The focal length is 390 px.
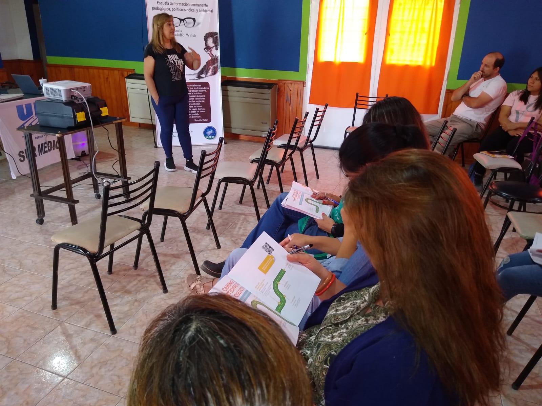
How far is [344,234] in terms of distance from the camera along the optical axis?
153 centimetres

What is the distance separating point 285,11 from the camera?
4766mm

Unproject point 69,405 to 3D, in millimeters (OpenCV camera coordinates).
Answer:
(-769, 773, 1483)

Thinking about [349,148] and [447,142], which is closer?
[349,148]

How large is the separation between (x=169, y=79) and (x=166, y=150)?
0.73 metres

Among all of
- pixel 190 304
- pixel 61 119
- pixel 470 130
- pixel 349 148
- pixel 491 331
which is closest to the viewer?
pixel 190 304

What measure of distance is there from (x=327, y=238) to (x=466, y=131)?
10.2 ft

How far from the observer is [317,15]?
462cm

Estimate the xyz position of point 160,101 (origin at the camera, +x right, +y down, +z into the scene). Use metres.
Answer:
(-1.12, -1.03, 3.94)

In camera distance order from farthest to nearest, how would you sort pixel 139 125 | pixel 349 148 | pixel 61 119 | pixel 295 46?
pixel 139 125
pixel 295 46
pixel 61 119
pixel 349 148

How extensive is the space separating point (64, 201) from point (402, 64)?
3763 mm

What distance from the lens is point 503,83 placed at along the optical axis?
3.91 meters

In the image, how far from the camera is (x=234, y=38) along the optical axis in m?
5.11

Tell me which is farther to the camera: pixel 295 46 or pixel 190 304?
pixel 295 46

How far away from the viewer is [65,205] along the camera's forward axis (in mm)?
3225

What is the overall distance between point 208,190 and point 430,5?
3.43 meters

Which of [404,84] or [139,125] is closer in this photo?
[404,84]

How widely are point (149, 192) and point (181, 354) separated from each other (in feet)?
10.1

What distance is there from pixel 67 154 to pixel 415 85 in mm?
3936

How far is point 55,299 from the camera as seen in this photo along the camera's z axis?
199 centimetres

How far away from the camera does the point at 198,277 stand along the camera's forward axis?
190 cm

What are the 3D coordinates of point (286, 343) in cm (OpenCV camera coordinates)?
(2, 16, 43)

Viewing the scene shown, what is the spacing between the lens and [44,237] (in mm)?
2707
